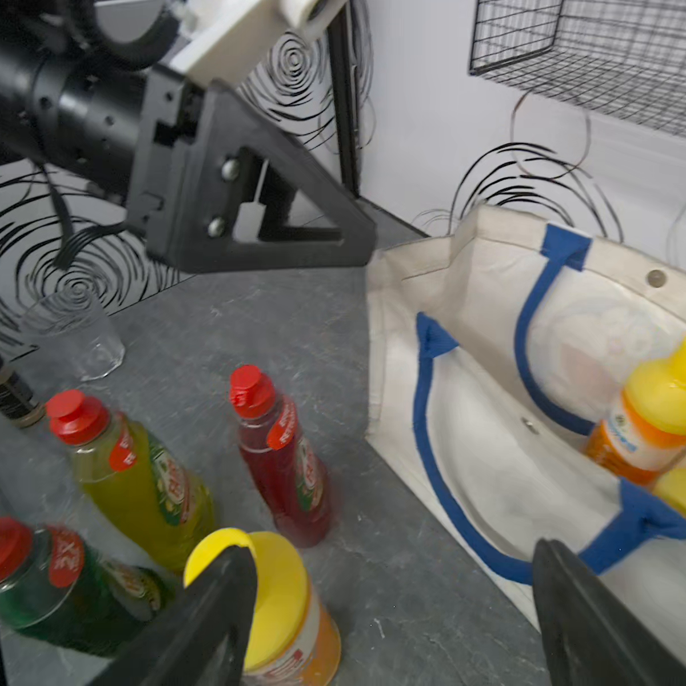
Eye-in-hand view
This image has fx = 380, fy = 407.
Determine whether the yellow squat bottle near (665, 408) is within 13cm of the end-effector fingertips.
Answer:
no
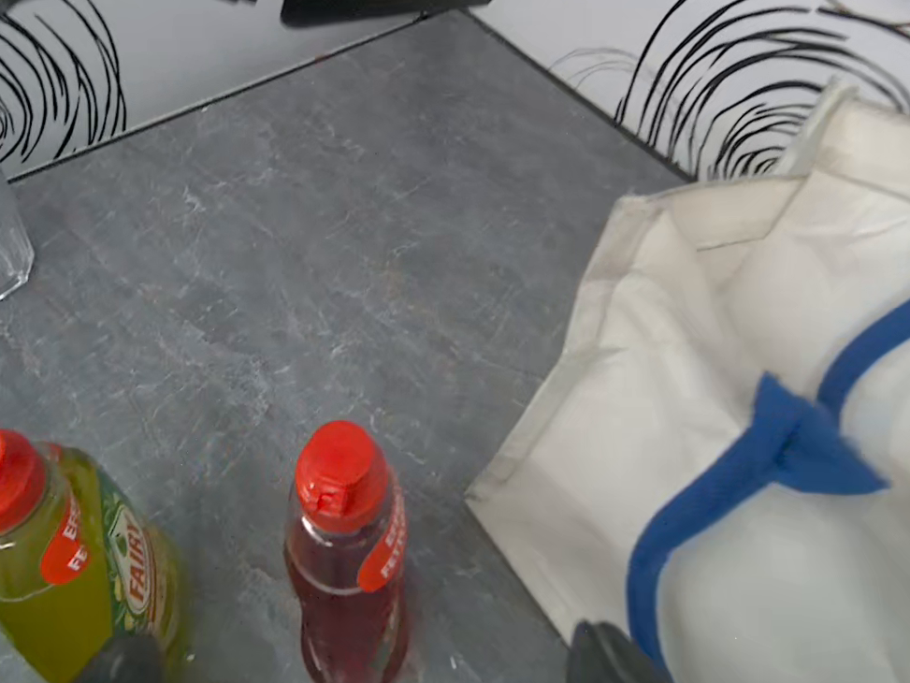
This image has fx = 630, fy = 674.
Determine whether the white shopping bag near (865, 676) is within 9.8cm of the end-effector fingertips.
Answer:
no
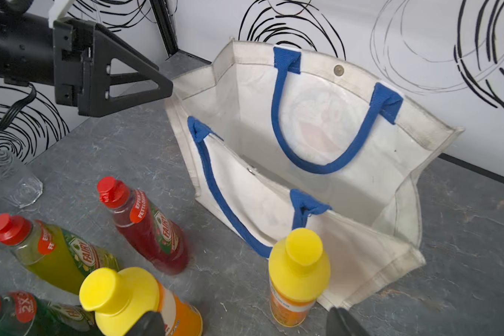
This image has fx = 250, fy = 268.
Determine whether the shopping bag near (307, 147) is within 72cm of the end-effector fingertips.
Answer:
yes
